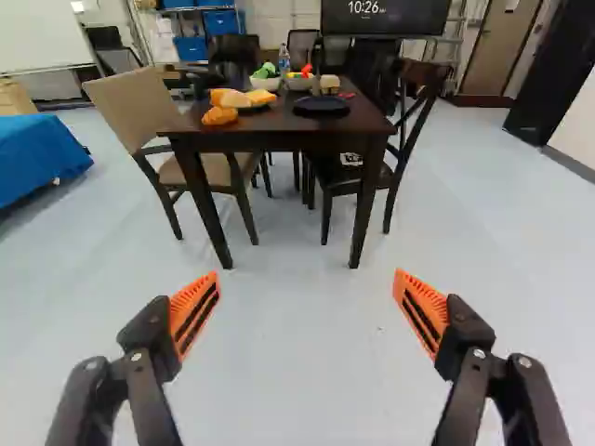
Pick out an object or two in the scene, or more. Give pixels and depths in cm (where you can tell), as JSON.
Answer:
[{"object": "dark tabletop", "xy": [275, 119], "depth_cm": 80.2}, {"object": "black chair", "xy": [414, 116]}, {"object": "clear bottle", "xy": [284, 59]}, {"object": "croissant", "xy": [219, 117], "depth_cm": 72.7}, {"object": "round dark empty plate", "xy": [322, 107], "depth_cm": 87.1}, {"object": "small pale container", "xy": [329, 83], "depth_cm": 108.8}]

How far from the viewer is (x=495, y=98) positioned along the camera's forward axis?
374.4 centimetres

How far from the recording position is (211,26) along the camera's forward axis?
2.896m

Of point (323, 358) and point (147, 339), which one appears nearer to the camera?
point (147, 339)

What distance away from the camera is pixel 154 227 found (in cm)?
146.3

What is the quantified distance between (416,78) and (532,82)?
8.653ft

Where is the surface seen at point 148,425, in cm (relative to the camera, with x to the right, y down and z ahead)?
(-5.8, 7.1, 7.8)

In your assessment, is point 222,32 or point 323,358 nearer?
point 323,358

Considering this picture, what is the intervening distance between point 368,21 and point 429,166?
240.6 cm

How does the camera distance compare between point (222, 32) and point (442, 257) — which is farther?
point (222, 32)

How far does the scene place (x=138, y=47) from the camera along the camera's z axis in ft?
11.983

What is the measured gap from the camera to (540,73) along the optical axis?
7.354 ft

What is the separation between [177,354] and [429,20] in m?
4.120

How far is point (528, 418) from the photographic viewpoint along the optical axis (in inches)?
3.11

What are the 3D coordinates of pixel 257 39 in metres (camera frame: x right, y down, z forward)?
(-0.642, -2.522, 2.847)

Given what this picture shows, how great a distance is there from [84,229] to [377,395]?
1.965 meters

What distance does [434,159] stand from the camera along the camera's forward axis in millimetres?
2146

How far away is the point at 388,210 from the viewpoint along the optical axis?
4.112 ft
